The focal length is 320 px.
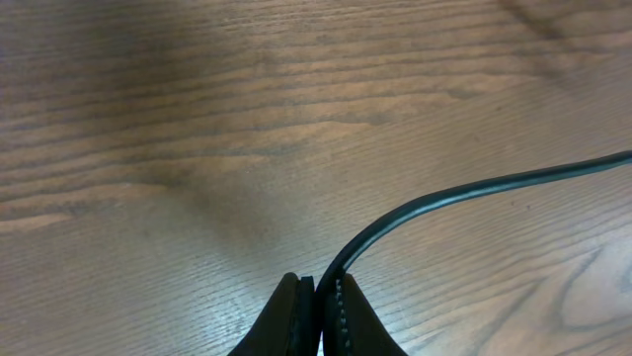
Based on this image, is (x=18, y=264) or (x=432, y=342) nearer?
(x=18, y=264)

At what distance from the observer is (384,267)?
10.16 inches

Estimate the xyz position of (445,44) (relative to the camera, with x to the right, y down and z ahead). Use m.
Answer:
(0.113, -0.119, 0.282)

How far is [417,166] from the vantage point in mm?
269

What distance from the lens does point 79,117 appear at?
0.687 feet

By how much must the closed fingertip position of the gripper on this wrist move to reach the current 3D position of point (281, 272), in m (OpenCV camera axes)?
(-0.026, 0.036, 0.143)

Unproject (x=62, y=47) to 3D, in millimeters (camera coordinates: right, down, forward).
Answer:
(-168, -86, 209)

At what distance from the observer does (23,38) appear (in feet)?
0.668

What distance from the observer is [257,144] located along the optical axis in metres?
0.237

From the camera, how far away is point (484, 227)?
0.283m

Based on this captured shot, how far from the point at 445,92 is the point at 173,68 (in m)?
0.221

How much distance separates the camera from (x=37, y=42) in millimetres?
205

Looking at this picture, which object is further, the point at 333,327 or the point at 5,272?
the point at 5,272

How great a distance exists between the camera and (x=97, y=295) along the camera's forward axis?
8.16 inches

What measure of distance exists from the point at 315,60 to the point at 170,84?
0.109 metres

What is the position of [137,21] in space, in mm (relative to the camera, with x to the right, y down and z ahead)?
(-126, -109, 221)

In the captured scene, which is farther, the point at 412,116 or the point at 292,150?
the point at 412,116

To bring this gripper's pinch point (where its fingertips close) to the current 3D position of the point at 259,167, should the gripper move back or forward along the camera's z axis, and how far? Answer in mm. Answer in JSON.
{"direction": "forward", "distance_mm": 142}

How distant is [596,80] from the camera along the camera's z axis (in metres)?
0.325

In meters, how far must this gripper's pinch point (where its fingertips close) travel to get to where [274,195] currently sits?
0.149

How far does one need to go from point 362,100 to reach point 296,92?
54 mm

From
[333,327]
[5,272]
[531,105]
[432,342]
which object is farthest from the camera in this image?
[531,105]

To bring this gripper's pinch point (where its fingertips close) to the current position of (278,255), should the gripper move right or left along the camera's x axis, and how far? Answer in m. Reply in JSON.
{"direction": "left", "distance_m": 0.028}

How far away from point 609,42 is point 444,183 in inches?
9.85

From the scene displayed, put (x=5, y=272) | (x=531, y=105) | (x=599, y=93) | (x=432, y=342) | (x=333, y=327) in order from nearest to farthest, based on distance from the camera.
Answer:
(x=333, y=327), (x=5, y=272), (x=432, y=342), (x=531, y=105), (x=599, y=93)

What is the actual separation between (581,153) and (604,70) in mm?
94

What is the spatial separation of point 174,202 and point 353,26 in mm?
194
